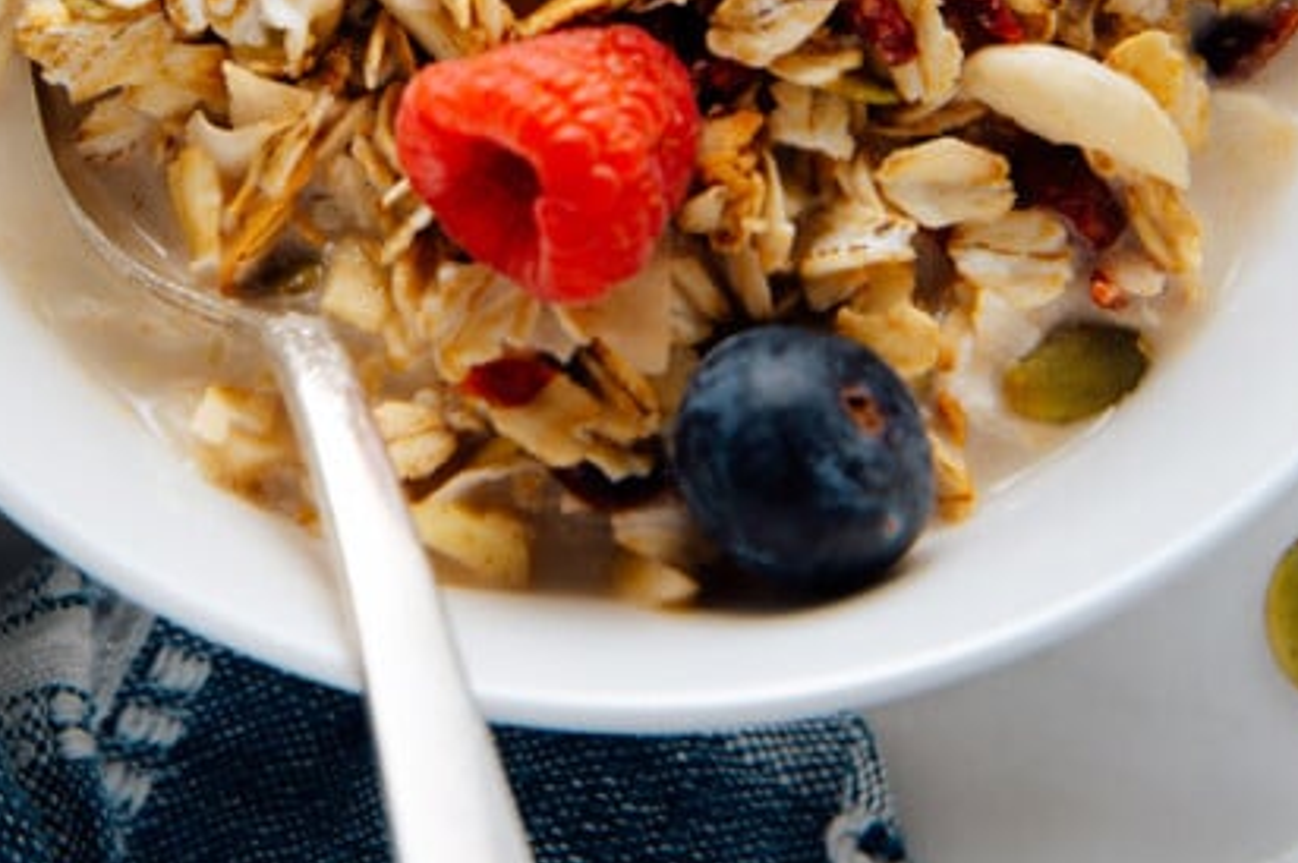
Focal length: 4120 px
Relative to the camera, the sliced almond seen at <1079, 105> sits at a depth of 0.271 meters.
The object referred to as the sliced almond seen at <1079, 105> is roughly 0.016 meters long.
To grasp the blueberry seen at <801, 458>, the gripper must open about 0.016 meters.
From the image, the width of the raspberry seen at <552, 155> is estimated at 0.018 meters.
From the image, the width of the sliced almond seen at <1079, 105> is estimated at 0.006 meters.
